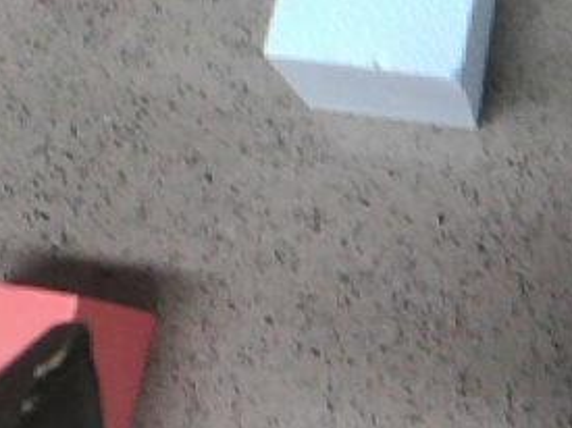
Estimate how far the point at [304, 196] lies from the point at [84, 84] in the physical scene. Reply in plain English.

Roughly 9.5 cm.

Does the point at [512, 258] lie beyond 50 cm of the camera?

No

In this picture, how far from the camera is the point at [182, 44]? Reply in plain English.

Depth: 37.4 cm.

